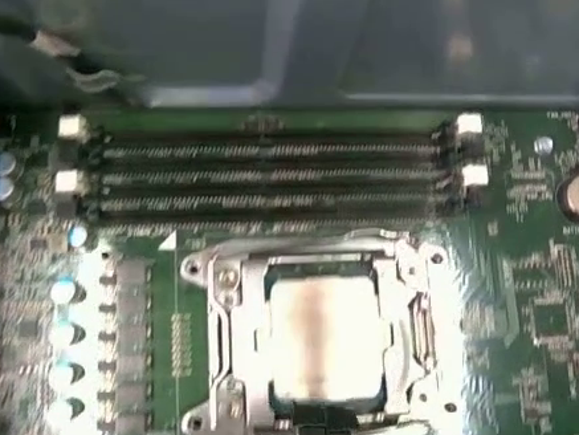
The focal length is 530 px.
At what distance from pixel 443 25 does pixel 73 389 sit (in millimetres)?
175

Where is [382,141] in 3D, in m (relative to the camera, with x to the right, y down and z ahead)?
(0.038, -0.031, 0.214)

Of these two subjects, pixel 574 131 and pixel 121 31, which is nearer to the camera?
pixel 121 31

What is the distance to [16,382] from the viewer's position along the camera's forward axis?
7.25 inches

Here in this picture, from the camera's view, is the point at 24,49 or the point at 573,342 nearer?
the point at 24,49

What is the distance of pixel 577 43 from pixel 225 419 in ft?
0.583

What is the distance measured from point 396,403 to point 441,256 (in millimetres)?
60

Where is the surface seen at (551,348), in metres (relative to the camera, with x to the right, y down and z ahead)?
(0.105, 0.052, 0.206)

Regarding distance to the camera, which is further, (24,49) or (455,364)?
(455,364)

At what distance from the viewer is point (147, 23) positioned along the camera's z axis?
0.161 metres

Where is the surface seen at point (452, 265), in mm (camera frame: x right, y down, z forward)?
(65, 19, 209)

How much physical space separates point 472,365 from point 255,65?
0.140 m

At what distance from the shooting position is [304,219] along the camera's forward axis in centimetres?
20.6

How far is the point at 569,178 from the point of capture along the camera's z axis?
0.219 m

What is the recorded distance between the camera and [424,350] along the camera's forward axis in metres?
0.196

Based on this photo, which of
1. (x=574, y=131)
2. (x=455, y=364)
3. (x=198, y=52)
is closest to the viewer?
(x=198, y=52)

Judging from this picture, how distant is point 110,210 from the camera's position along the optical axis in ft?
0.647

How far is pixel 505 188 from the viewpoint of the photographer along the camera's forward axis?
0.218 metres

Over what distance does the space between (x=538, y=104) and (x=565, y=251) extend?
2.50 inches

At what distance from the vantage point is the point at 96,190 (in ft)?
0.633

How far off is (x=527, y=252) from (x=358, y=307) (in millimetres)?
77

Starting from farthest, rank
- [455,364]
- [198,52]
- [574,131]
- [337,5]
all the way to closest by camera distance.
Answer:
[574,131] > [455,364] > [198,52] > [337,5]

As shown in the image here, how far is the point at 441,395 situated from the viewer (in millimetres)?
197
